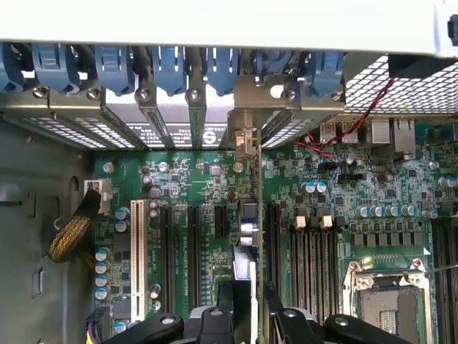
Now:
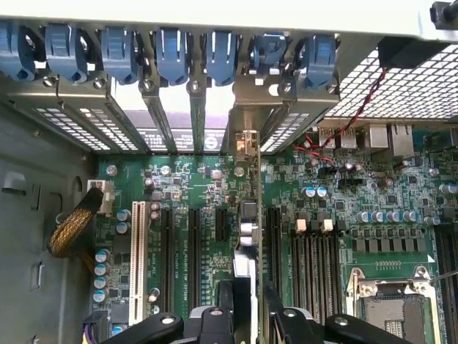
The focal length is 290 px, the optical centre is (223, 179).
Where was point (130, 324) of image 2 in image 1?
[132, 320]
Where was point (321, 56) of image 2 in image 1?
[328, 66]
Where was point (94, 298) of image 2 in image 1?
[96, 296]
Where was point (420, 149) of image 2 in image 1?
[422, 142]
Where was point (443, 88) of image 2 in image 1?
[451, 88]
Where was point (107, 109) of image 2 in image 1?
[102, 117]
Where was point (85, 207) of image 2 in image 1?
[83, 213]
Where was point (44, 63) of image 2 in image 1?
[32, 73]
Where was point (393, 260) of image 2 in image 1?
[390, 253]
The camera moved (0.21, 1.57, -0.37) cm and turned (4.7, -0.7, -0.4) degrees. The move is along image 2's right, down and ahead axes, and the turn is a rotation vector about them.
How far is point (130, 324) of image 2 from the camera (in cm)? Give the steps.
In image 1: (132, 320)
Lens distortion: small
Corrected for the turn = (132, 320) rotated by (-4.7, 0.7, 0.4) degrees = (131, 349)
Parallax in y = 349 - 324 = 25 px
Pixels from centre = 349 - 179 = 170 px
Depth = (focal length * move down - pixels from centre * move ahead) / parallax = (290 * 1.57 - 170 * (-0.37)) / 25 = (455.3 - (-62.9)) / 25 = 518.2 / 25 = 20.7 cm
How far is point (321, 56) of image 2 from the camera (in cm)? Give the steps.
In image 1: (328, 66)
Lens distortion: small
Corrected for the turn = (328, 66) rotated by (-4.7, 0.7, 0.4) degrees = (330, 93)
Parallax in y = 93 - 56 = 37 px
Pixels from centre = 93 - 179 = -86 px
Depth = (focal length * move down - pixels from centre * move ahead) / parallax = (290 * 1.57 - (-86) * (-0.37)) / 37 = (455.3 - 31.82) / 37 = 423.48 / 37 = 11.4 cm
